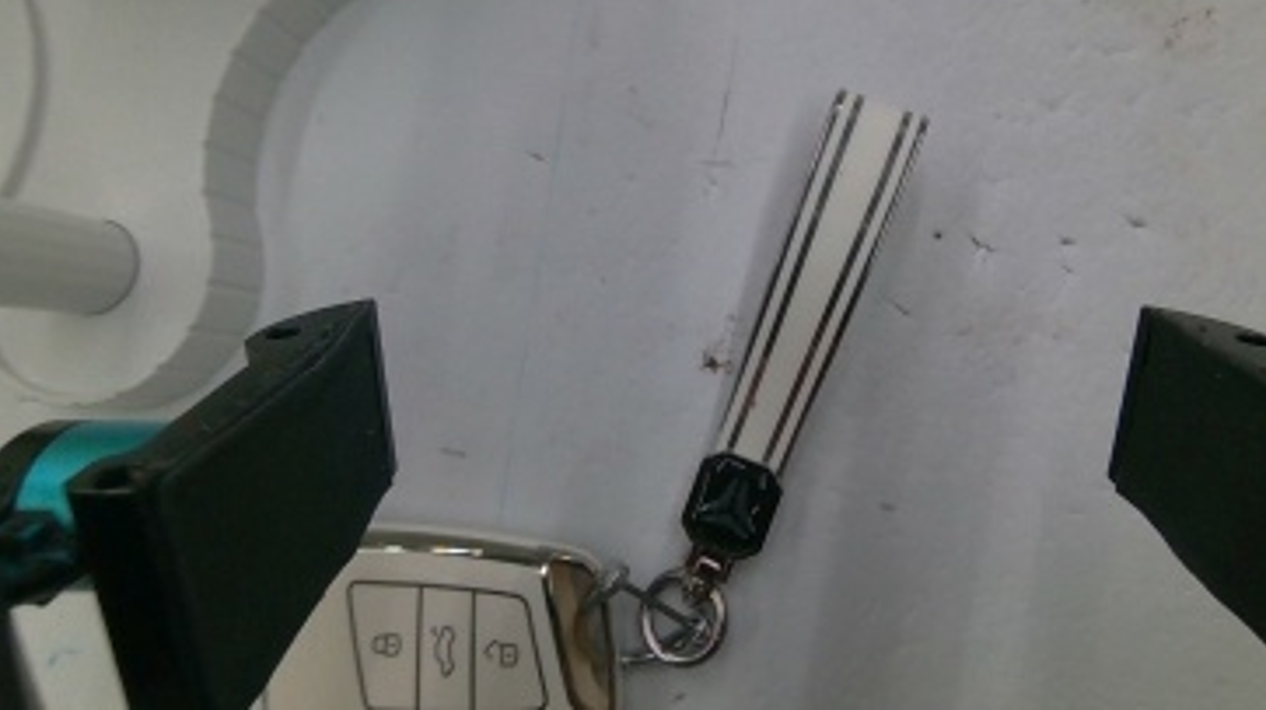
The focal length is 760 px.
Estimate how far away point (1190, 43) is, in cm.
15.2
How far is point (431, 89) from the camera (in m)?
0.167
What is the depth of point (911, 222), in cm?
15.3
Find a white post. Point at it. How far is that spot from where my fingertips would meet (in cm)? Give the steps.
Where the fingertips would meet: pixel (740, 340), depth ≈ 11.4 cm
White post: pixel (22, 257), depth ≈ 13.2 cm
Forward = object depth - fingertip depth = 13.2 - 11.4 = 1.8 cm
Right of the fingertips ≈ -12.4 cm
Down from the fingertips ≈ -1.3 cm
Total distance = √(forward² + right² + down²) = √(1.8² + (-12.4)² + (-1.3)²) = 12.6 cm
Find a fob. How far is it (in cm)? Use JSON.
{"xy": [456, 624], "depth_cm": 13.7}
